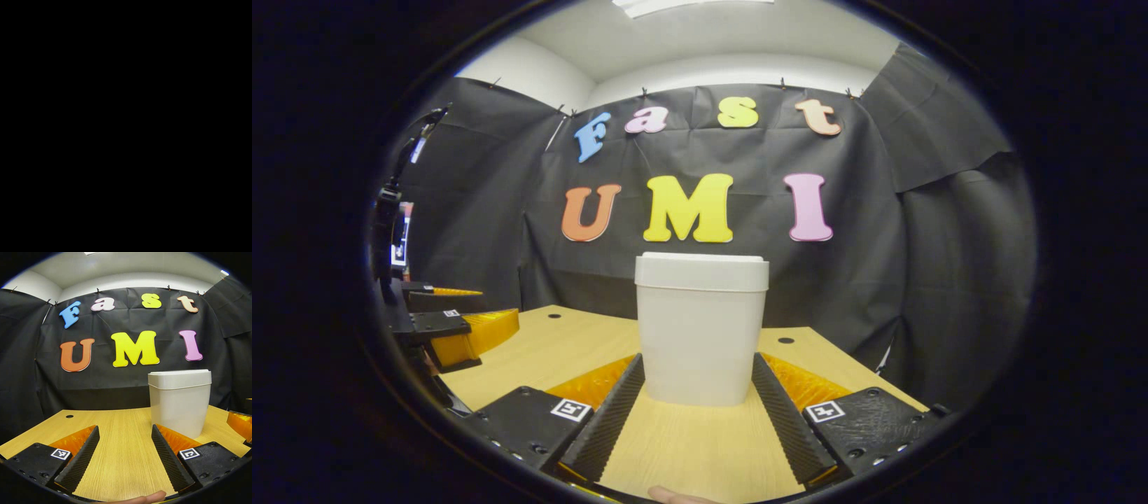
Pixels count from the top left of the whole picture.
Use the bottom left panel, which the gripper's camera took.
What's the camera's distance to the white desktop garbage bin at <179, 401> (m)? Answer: Looking through the camera, the white desktop garbage bin at <179, 401> is about 0.268 meters away.
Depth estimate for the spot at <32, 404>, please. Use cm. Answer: Along the camera's viewing axis, the spot at <32, 404> is 62.8 centimeters out.
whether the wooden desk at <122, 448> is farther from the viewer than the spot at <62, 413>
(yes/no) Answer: no
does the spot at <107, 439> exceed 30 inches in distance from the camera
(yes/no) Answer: no
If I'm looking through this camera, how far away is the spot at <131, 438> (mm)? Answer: In camera coordinates, the spot at <131, 438> has a depth of 369 millimeters.
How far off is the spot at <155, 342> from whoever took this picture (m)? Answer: The distance from the camera to the spot at <155, 342> is 0.774 meters.
